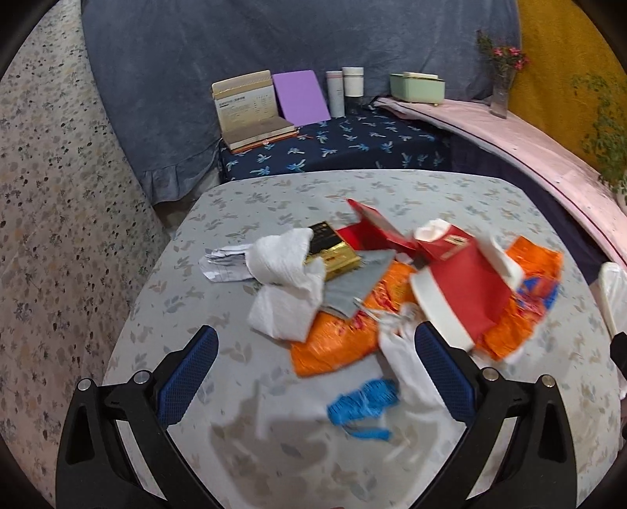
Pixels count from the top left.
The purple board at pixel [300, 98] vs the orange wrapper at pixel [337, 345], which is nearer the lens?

the orange wrapper

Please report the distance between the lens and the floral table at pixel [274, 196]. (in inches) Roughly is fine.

around 16 in

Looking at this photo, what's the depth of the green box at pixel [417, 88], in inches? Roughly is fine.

around 26 in

